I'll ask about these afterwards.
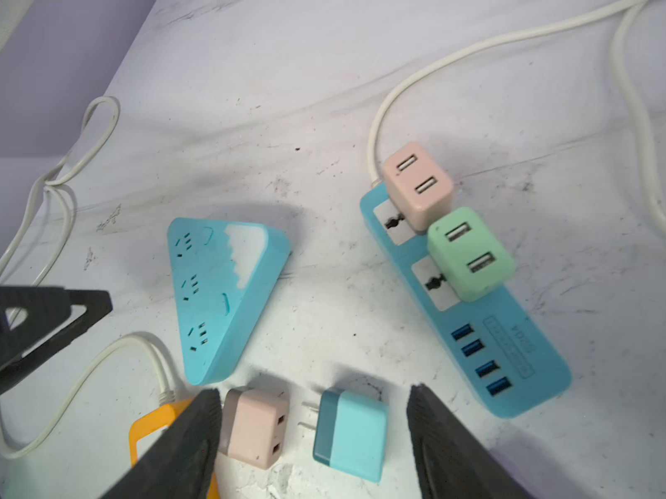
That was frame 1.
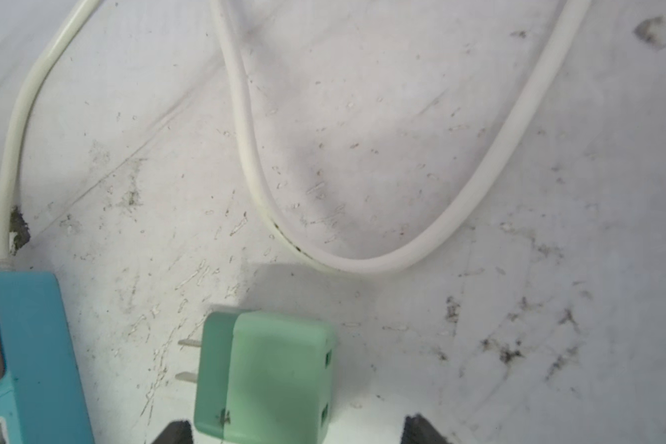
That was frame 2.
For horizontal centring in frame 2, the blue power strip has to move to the right.
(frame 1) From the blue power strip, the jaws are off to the left as seen in the photo.
